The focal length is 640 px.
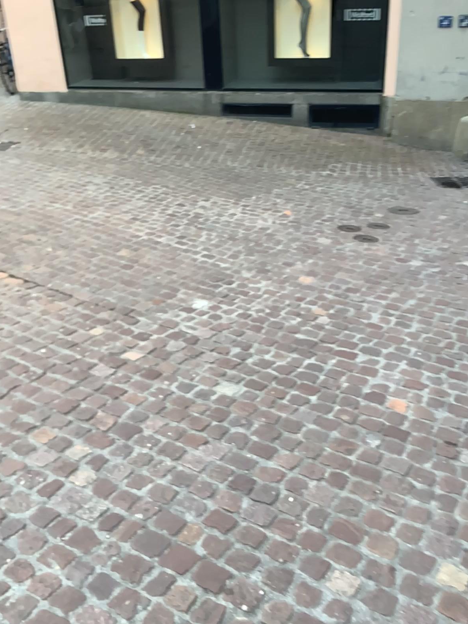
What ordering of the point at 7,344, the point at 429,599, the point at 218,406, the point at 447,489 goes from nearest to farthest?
the point at 429,599 < the point at 447,489 < the point at 218,406 < the point at 7,344

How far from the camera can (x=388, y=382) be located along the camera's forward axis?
297 centimetres

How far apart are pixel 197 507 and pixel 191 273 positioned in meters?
2.32

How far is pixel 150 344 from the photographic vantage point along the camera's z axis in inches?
129

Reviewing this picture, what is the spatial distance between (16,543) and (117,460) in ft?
1.65

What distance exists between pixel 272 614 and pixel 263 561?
0.20 m

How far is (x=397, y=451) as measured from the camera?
248cm

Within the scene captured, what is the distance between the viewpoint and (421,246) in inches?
190

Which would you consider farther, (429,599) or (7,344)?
(7,344)

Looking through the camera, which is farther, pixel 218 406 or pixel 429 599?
pixel 218 406

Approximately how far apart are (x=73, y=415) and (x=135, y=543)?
0.80 m

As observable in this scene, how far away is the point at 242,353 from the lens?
10.6 feet

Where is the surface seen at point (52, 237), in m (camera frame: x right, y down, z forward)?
(-1.36, -0.56, 4.78)

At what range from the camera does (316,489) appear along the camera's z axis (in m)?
2.25

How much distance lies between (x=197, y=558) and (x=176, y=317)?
1837 mm

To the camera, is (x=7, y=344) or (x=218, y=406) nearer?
(x=218, y=406)

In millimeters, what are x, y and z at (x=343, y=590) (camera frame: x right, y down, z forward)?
(319, 813, 1838)

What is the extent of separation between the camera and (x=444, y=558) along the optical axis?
6.44 ft

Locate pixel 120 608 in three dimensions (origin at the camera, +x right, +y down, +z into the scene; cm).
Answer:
(-31, 82, 175)

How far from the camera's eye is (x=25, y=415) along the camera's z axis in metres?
2.62

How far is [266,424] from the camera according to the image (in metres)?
2.63

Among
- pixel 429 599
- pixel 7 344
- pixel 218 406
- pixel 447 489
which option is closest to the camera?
pixel 429 599

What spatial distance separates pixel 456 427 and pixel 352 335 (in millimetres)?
919
